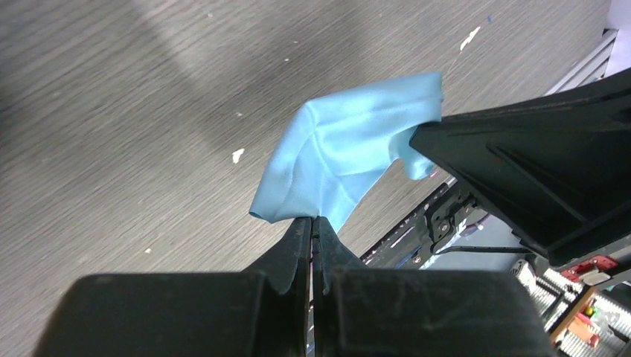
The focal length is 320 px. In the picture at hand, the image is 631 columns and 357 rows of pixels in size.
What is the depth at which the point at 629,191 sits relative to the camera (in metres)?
0.12

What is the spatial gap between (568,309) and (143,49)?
2971mm

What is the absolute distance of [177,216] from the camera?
0.670ft

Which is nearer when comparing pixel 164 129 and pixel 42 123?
pixel 42 123

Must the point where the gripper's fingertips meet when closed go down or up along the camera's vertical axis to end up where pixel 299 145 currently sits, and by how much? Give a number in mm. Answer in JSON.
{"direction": "up", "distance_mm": 34}

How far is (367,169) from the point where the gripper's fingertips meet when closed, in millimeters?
41

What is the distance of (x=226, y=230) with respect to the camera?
231 mm

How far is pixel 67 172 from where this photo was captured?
0.522 feet

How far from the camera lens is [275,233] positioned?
0.855ft

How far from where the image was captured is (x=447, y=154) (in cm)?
15.9

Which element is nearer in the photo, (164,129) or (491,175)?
(491,175)

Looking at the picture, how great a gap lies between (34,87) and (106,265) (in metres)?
0.11

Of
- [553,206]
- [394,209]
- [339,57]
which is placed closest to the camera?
[553,206]

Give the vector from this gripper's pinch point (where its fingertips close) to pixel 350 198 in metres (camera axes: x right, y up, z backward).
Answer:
(0.020, 0.009, -0.014)

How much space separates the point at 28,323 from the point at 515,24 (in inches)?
17.94

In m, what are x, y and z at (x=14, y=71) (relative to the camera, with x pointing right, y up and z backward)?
(-0.125, 0.045, -0.133)

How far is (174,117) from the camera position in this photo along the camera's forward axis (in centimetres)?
17.6

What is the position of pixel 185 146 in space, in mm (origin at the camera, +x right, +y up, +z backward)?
(-76, 20, -187)

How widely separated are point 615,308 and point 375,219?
302.2 centimetres

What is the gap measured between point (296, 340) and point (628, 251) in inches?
5.38

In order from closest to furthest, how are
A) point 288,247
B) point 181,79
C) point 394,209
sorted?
point 288,247, point 181,79, point 394,209

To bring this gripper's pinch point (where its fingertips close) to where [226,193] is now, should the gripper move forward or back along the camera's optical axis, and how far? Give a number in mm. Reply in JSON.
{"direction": "forward", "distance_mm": 68}

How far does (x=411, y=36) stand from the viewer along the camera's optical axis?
0.25m

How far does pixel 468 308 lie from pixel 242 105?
184 millimetres

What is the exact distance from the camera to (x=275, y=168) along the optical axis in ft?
0.44

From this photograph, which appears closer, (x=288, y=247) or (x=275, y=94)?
(x=288, y=247)

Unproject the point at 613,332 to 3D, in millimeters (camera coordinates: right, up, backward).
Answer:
(2098, -1066, -2246)
